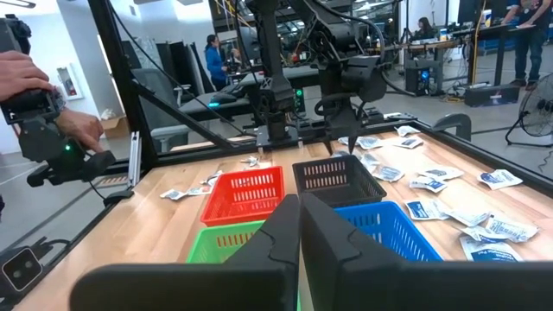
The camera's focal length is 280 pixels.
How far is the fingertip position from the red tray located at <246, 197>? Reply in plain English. It measures 403 mm.
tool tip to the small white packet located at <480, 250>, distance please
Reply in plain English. Looks like 312 mm.
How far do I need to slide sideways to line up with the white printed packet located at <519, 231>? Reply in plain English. Something like 281 mm right.
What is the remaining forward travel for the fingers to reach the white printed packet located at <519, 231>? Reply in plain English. That'd be 184 mm.
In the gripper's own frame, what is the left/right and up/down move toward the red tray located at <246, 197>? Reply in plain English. Move the gripper 63 mm left and 189 mm down.
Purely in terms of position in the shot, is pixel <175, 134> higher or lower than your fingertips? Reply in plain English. Pixel <175, 134> is higher in the shot.
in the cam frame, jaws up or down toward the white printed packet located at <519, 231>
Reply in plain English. Camera frame says down.
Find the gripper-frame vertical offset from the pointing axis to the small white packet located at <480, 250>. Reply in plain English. Move 153 mm down.
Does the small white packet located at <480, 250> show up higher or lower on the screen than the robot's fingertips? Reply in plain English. The small white packet located at <480, 250> is lower in the picture.
